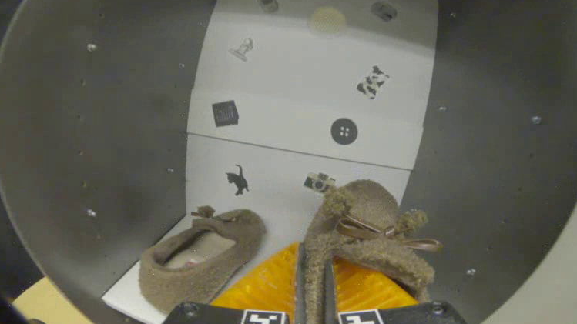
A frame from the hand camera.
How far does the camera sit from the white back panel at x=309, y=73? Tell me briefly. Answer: I'd say 33.4 cm.
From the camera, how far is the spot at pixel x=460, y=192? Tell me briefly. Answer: Maybe 22.2 cm.
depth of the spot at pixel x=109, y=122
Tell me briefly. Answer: 18.2 cm, roughly.
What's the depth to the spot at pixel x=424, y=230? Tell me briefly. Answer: Depth: 28.0 cm.
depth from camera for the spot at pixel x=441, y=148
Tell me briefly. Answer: Roughly 27.6 cm.
